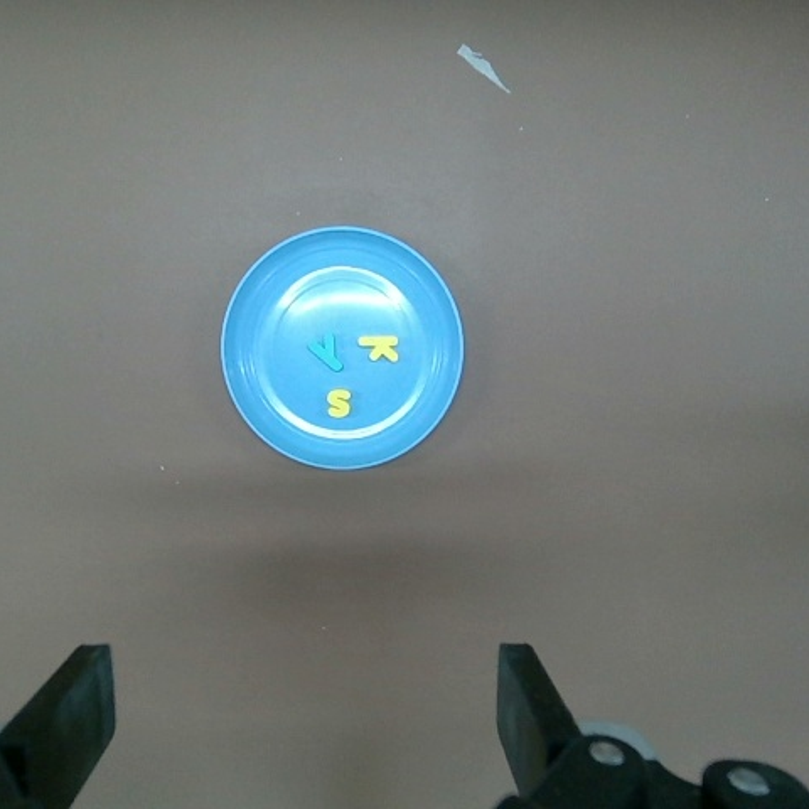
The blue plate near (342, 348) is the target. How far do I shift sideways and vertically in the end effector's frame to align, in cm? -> right: 0.4 cm, up: 8.2 cm
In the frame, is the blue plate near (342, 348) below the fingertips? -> no
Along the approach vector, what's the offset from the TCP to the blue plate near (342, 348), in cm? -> 39.3 cm
